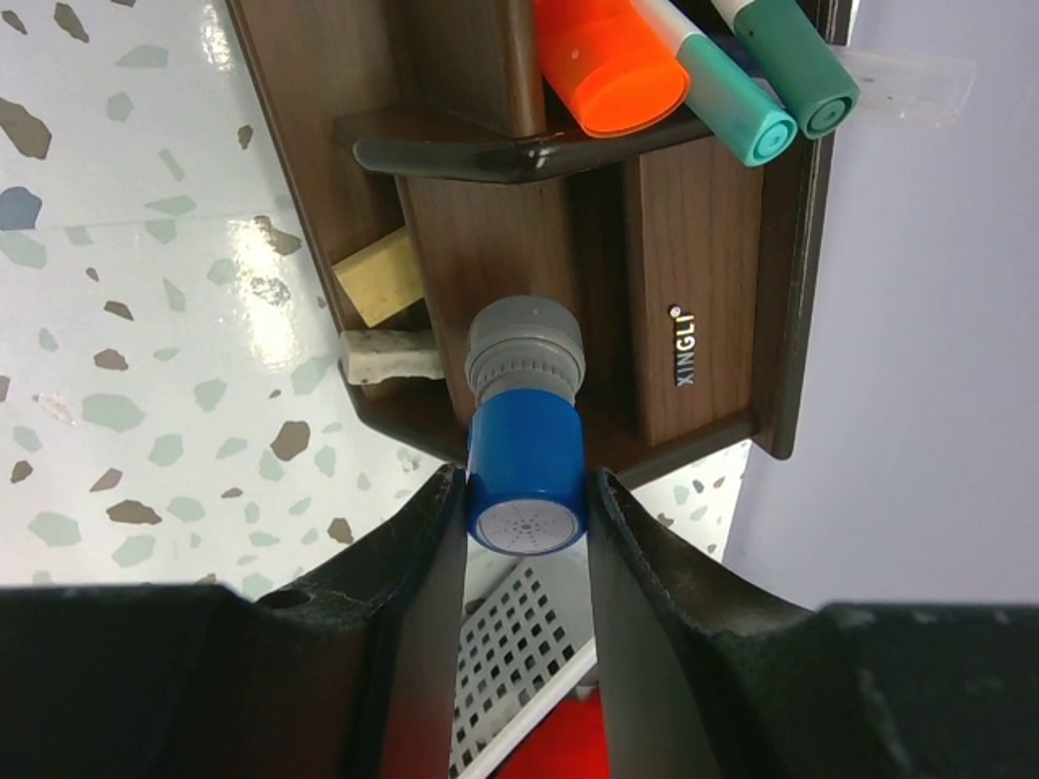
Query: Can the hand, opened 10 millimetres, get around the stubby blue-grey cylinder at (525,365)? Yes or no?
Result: no
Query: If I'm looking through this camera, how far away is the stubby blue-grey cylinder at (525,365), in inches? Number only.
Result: 6.0
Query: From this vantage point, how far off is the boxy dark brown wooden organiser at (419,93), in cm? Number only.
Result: 19.5
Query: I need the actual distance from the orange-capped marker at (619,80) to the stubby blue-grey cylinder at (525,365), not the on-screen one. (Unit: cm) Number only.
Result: 6.4
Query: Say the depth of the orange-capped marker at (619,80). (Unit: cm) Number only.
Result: 12.7
